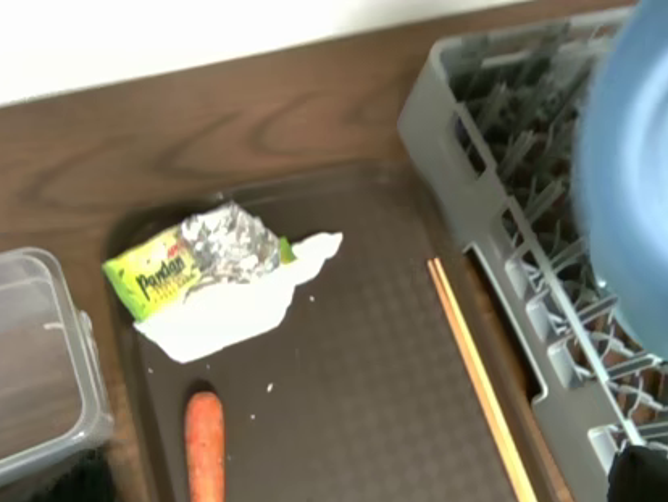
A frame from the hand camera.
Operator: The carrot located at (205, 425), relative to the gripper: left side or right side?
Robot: Pretty sure it's left.
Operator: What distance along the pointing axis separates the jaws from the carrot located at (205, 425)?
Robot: 230 millimeters in the pointing direction.
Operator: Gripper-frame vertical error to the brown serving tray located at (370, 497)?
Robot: It's 256 millimeters down.
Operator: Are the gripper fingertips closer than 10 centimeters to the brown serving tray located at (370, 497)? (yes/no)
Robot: no
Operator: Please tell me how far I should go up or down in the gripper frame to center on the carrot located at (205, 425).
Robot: It's 185 millimeters down.
